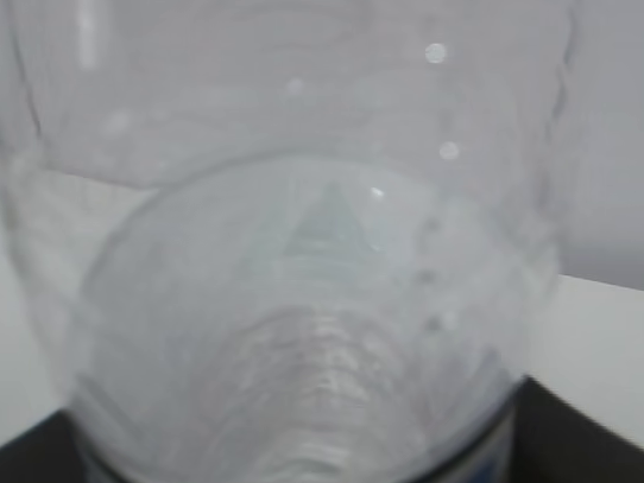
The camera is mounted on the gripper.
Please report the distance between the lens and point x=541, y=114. 36.9 centimetres
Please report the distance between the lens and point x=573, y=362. 28.8 centimetres
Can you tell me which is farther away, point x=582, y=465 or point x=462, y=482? point x=462, y=482
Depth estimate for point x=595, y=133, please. 34.0 centimetres
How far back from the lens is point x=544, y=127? 37.0 centimetres
